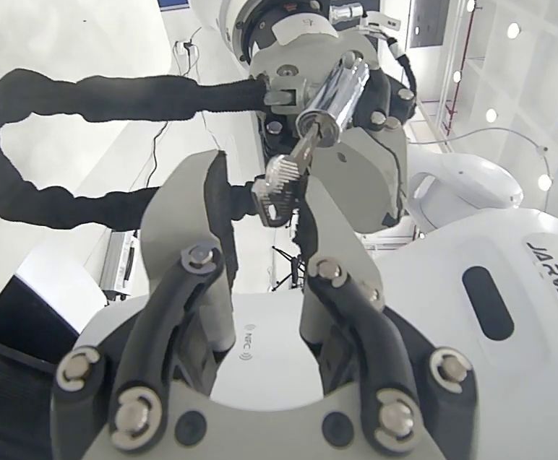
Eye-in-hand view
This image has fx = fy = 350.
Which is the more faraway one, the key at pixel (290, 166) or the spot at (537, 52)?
spot at (537, 52)
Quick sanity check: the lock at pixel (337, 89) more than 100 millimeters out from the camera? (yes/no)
Yes
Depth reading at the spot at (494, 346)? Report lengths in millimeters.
274
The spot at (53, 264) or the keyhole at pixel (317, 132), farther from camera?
spot at (53, 264)
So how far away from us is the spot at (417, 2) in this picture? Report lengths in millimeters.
5613
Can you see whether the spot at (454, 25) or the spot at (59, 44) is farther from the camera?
spot at (454, 25)
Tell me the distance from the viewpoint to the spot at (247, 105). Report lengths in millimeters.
164
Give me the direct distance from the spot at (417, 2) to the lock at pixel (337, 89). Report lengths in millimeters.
7164
